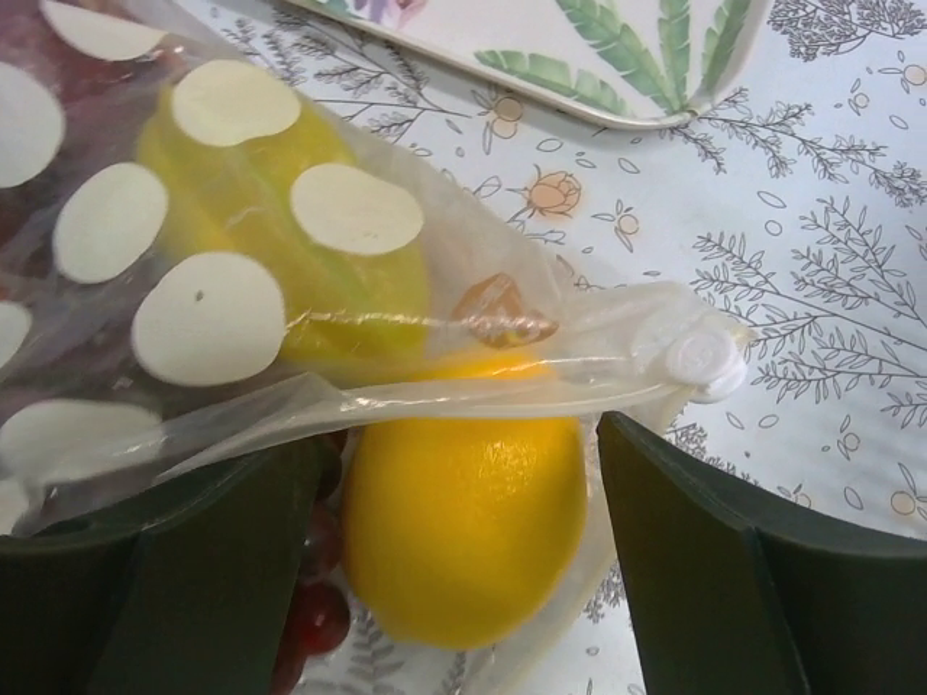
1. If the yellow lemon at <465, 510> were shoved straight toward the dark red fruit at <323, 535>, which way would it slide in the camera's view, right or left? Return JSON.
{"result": "left"}
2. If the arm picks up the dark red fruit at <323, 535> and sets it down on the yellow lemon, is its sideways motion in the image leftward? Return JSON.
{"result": "no"}
